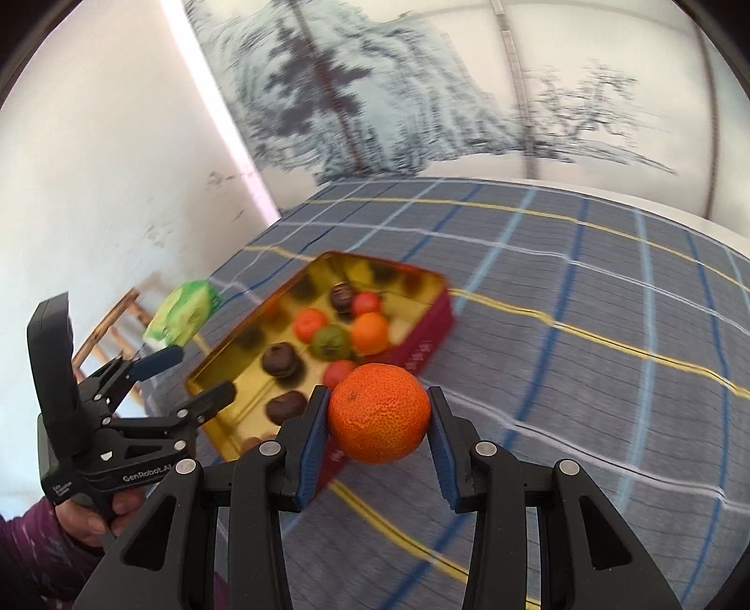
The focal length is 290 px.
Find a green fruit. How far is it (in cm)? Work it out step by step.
Pixel: (332, 344)
Edges: (311, 343), (350, 343)
Apparent size = 350 - 311 = 39 px
True size ≈ 3.7 cm
Depth = focal length * true size / apparent size = 290 * 3.7 / 39 = 27.5 cm
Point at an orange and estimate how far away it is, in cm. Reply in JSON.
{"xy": [378, 407], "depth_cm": 9.4}
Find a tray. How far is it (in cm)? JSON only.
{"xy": [415, 295], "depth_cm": 30.0}
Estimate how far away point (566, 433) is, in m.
0.162
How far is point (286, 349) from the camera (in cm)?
27.9
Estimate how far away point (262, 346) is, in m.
0.319
